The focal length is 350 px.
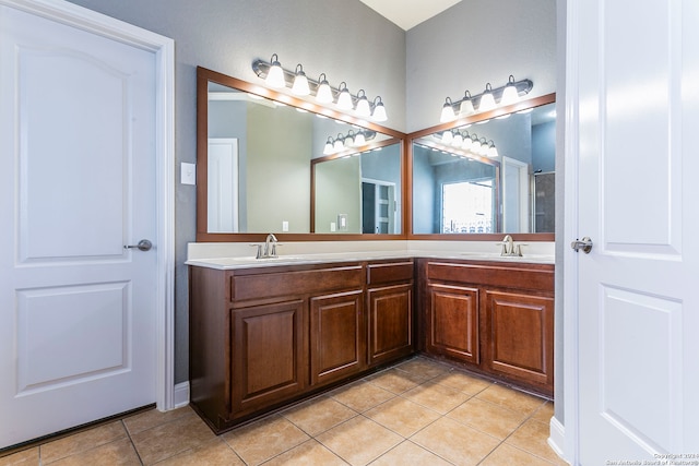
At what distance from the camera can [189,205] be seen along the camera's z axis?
6.75 feet

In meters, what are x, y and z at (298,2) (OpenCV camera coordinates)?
(-0.37, -1.70, 2.58)

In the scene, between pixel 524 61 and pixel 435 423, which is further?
pixel 524 61

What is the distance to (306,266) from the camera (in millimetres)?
2021

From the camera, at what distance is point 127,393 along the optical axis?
1.91 m

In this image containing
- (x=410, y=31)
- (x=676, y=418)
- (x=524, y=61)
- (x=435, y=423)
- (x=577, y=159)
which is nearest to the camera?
(x=676, y=418)

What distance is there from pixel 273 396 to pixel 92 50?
6.69ft

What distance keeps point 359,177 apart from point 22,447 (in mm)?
2604

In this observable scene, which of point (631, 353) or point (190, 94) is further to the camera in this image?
point (190, 94)

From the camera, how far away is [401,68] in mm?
3400

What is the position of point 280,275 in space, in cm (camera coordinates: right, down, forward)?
(-38, 23, 191)

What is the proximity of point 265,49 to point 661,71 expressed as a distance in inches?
85.1

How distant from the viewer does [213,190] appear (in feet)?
7.06

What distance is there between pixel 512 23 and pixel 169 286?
3026mm

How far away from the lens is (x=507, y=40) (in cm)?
270

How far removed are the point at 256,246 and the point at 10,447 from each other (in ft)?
4.81

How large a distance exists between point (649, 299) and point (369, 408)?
141 centimetres

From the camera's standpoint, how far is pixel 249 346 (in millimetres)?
1782

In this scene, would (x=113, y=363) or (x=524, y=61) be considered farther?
(x=524, y=61)

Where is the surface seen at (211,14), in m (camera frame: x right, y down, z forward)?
(-0.84, -1.33, 2.14)

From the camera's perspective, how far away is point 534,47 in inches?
101

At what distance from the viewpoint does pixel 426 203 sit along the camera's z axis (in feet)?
10.6

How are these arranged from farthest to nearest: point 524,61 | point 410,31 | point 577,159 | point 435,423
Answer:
1. point 410,31
2. point 524,61
3. point 435,423
4. point 577,159
